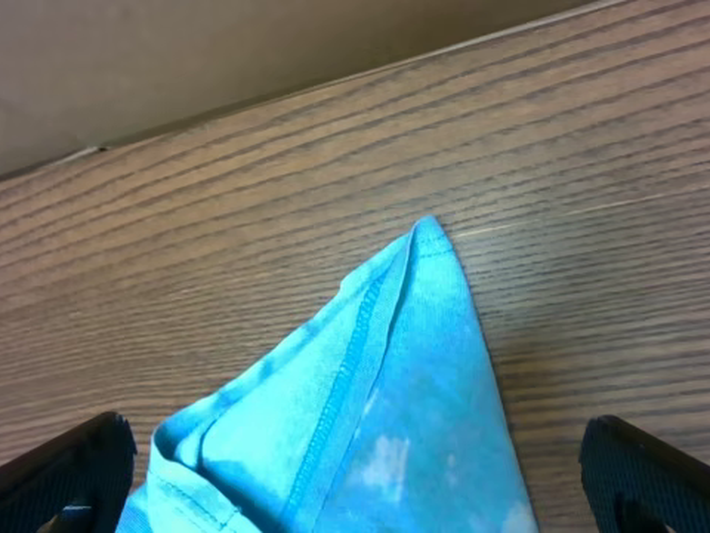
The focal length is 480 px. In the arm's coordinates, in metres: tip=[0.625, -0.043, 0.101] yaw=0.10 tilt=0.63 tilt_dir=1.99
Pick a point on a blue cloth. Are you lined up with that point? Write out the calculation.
Blue cloth: pixel (349, 441)
Where the gripper would land if lowered vertically: (414, 390)
Error right in the image ~ -0.027 m
Error up in the image ~ -0.021 m
Image right, in the arm's axes = (cos(yaw), sin(yaw)) = (cos(0.10), sin(0.10)) = (0.995, 0.100)
Image up, in the arm's axes = (-sin(yaw), cos(yaw)) = (-0.100, 0.995)
Move = error right * image right + error up * image up = -0.027 * (0.995, 0.100) + (-0.021) * (-0.100, 0.995) = (-0.025, -0.024) m
New position = tip + move = (0.625, -0.043) + (-0.025, -0.024) = (0.600, -0.067) m
Distance to move = sqrt((-0.025)**2 + (-0.024)**2) = 0.035 m
Lined up (within 0.02 m)? 0.035 >= 0.02, so no
